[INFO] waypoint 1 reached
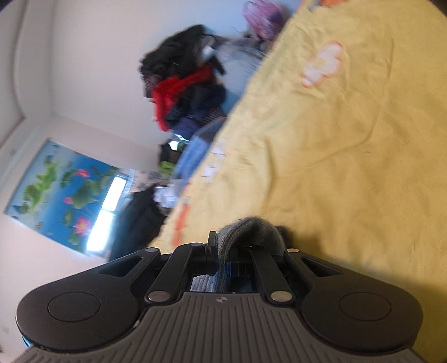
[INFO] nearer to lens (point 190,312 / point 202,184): Point 190,312.
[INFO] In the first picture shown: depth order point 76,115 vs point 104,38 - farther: Point 76,115.
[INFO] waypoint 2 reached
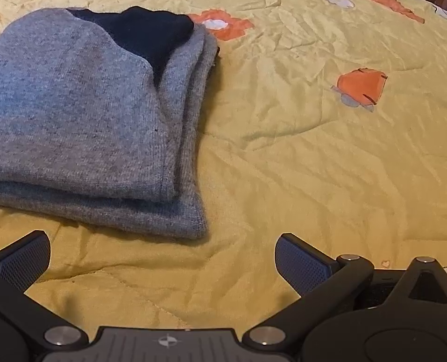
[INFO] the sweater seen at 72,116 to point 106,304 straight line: 0.132 m.
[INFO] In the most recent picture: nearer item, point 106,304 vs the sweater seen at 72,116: Point 106,304.
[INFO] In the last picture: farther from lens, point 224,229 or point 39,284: Point 224,229.
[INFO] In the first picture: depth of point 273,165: 0.208 m.
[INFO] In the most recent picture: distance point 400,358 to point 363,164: 0.214 m.
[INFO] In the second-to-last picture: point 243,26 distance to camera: 1.501 m.
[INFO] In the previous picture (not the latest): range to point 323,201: 0.128 m.
